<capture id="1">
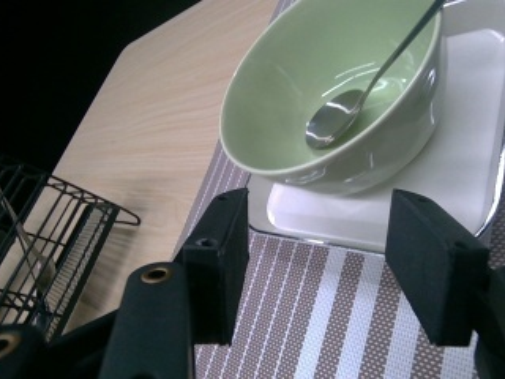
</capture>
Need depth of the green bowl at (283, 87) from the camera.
roughly 21.7 cm
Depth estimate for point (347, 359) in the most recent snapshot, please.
roughly 15.9 cm
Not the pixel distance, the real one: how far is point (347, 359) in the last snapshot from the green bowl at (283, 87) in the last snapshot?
roughly 15.9 cm
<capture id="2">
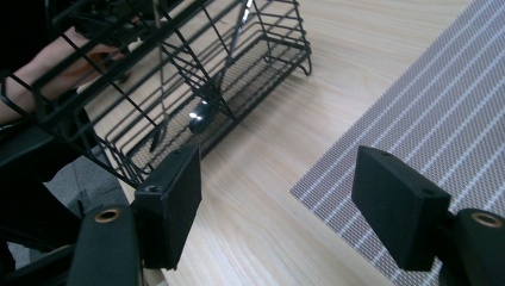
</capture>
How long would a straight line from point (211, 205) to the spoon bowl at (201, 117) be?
roughly 8.3 cm
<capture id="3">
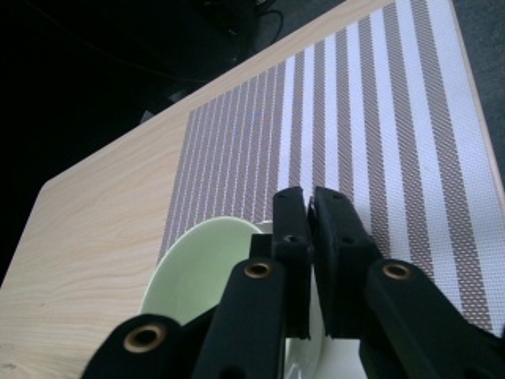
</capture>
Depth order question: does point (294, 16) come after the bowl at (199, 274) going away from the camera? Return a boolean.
true
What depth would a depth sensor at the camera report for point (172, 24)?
roughly 150.1 cm
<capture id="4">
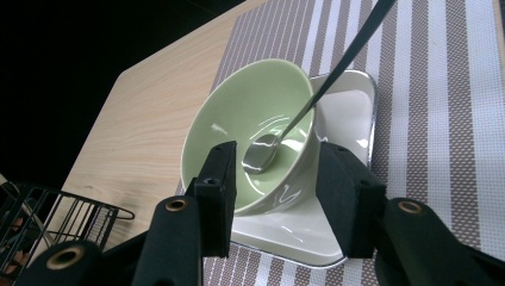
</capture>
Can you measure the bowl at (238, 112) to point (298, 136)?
roughly 5.8 cm
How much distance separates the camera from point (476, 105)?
roughly 16.0 cm
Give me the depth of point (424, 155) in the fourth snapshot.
roughly 16.6 cm
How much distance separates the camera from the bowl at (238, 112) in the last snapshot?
roughly 23.6 cm
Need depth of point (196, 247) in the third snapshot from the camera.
roughly 23.0 cm
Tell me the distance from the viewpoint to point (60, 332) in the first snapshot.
roughly 30.4 cm
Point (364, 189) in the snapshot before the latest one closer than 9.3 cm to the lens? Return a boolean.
false
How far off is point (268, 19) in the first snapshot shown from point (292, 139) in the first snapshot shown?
roughly 21.9 cm
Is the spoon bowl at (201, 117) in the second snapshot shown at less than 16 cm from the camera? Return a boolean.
false
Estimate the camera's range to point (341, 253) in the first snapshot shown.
roughly 18.6 cm
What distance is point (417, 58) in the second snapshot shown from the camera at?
roughly 23.5 cm
